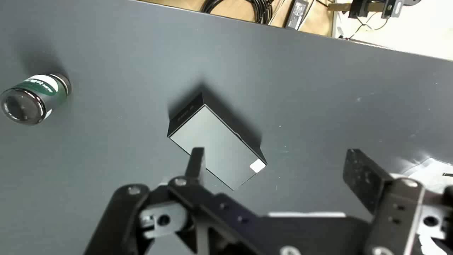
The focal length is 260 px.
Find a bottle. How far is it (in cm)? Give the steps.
Pixel: (39, 95)
Edges: (6, 115), (69, 81)
Apparent size = sqrt((69 - 6)^2 + (115 - 81)^2) = 72 px
Actual size ≈ 12.2 cm
Depth = focal length * actual size / apparent size = 260 * 12.2 / 72 = 44.1 cm
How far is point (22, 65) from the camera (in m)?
0.48
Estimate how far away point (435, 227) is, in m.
0.11
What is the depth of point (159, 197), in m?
0.11
